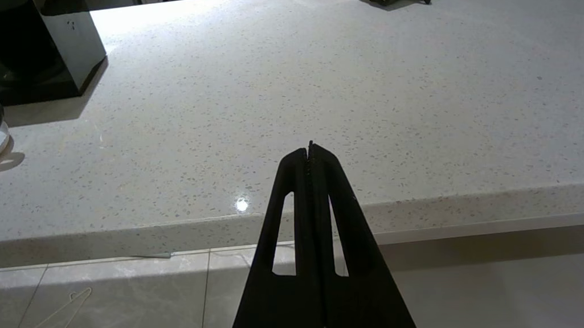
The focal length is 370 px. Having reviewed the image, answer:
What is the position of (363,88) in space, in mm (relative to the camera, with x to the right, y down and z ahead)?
(81, -85, 419)

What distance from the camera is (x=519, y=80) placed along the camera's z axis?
410 millimetres

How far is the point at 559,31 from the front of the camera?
19.28 inches

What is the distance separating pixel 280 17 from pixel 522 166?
433mm

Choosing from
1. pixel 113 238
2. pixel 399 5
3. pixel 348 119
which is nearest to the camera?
pixel 113 238

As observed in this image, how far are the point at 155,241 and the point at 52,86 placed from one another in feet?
0.97

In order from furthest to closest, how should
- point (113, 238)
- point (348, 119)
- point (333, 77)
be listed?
point (333, 77)
point (348, 119)
point (113, 238)

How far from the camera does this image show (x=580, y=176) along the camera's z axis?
30.0 centimetres

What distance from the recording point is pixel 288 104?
407 millimetres

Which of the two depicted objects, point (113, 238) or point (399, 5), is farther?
point (399, 5)

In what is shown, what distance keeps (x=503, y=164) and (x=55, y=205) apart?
1.277 feet

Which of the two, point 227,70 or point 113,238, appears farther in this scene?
point 227,70

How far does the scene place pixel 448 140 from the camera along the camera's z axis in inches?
13.50

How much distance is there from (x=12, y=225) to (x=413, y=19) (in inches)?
21.88

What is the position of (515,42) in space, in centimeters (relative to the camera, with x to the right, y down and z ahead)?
(28.4, -15.5, 47.5)

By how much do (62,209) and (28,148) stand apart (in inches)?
5.10

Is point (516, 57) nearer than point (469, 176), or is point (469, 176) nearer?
point (469, 176)

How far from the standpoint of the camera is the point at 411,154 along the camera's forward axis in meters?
0.33

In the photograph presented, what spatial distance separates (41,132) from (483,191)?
45.6cm

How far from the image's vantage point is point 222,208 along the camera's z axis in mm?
296

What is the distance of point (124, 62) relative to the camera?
20.66 inches

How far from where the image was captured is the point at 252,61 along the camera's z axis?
0.49 m

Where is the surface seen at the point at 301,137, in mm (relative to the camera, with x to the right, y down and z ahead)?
(10, -26, 360)
